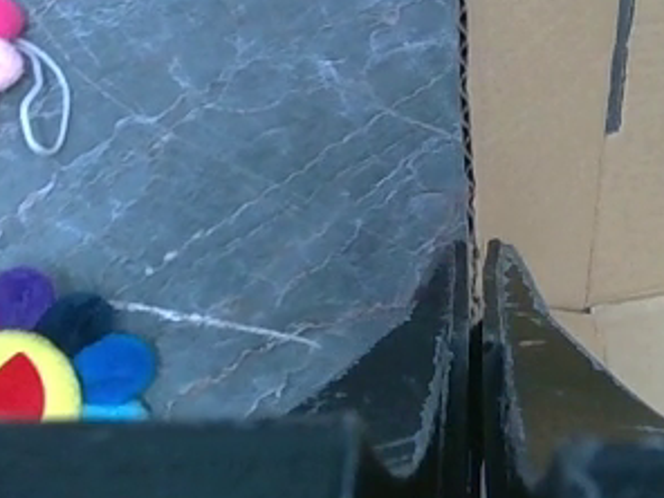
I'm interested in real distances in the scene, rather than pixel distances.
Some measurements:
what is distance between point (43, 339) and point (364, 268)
approximately 3.4 inches
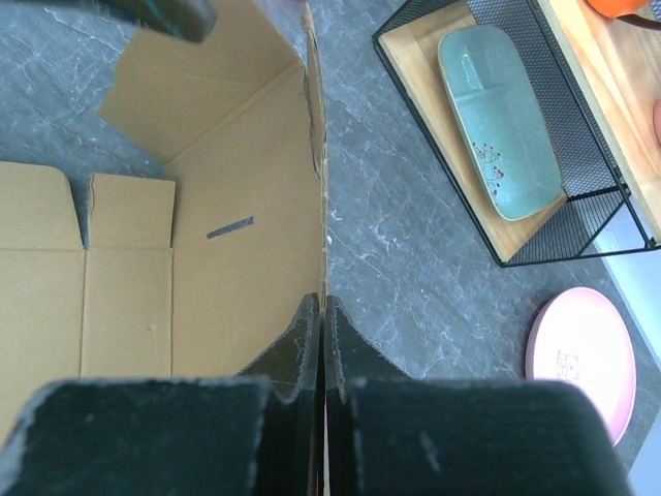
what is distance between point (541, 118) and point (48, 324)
approximately 20.9 inches
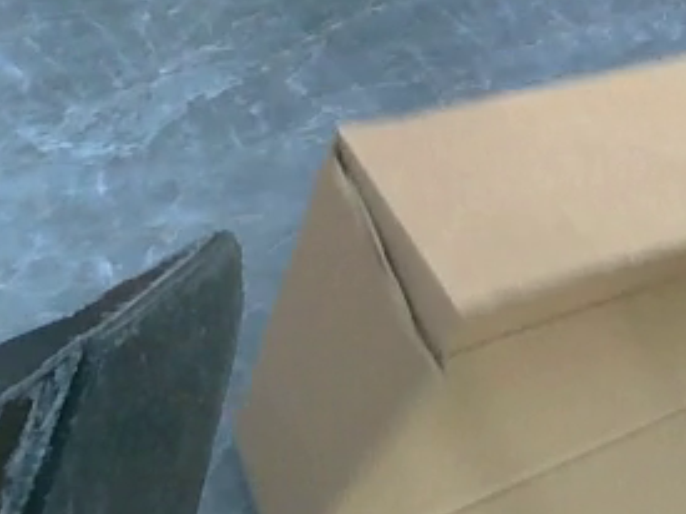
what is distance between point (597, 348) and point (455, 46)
approximately 7.1 inches
